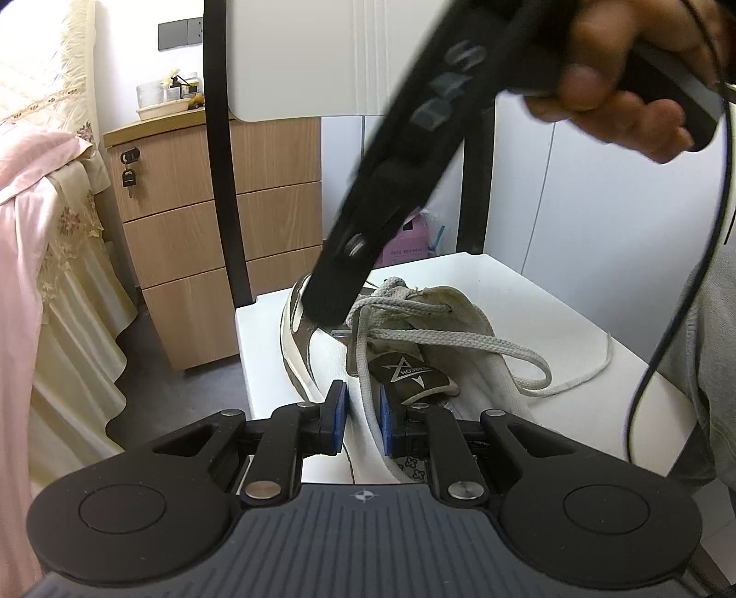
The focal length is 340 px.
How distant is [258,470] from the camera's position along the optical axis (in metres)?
0.065

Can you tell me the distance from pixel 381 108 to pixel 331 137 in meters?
0.832

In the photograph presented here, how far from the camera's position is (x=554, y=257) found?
0.586 meters

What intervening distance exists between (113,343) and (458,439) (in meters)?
0.700

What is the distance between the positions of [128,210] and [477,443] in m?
0.646

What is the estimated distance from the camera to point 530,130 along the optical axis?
53.6cm

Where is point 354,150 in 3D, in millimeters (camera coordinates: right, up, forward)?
(-31, 549, 1118)

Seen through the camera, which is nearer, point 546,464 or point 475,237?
point 546,464

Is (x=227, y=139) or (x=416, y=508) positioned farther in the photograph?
(x=227, y=139)

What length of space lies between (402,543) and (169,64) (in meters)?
1.093

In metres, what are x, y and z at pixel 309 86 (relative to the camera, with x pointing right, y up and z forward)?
(-0.053, 0.216, 0.285)

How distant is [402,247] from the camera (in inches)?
34.39

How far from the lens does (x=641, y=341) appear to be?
0.445 metres

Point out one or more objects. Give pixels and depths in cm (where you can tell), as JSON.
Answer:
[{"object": "tongue label", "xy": [410, 373]}, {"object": "white tabletop", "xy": [552, 299], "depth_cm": 37.1}, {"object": "black cable", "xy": [644, 382]}, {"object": "worn white shoe", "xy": [460, 331]}]

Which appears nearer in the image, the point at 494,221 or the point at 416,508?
the point at 416,508

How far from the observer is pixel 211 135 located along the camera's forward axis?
0.262m

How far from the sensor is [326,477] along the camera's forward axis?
0.642ft

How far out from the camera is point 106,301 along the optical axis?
593 millimetres
